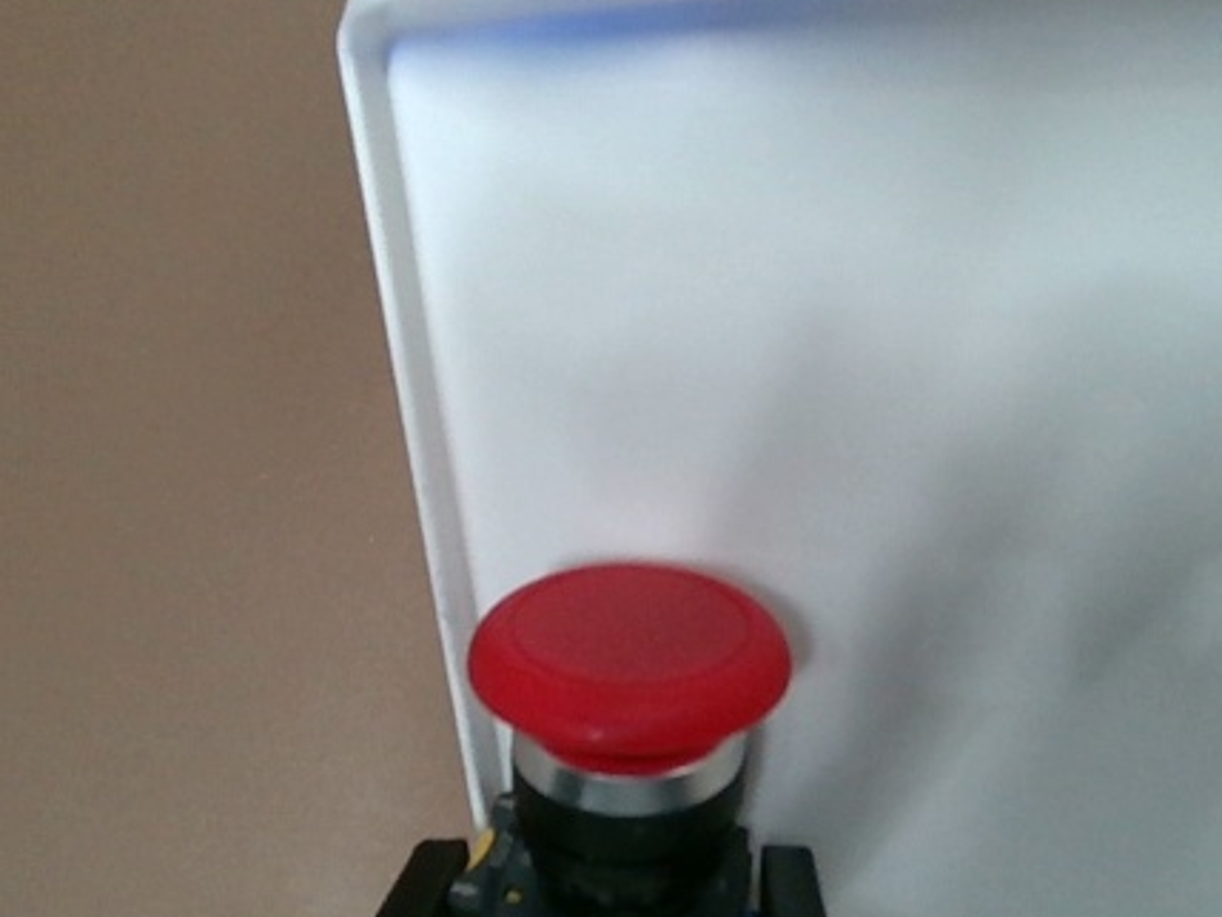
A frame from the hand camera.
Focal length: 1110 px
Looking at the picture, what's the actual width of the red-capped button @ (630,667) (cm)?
3.8 cm

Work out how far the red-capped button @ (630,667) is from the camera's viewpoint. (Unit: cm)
12.7 cm

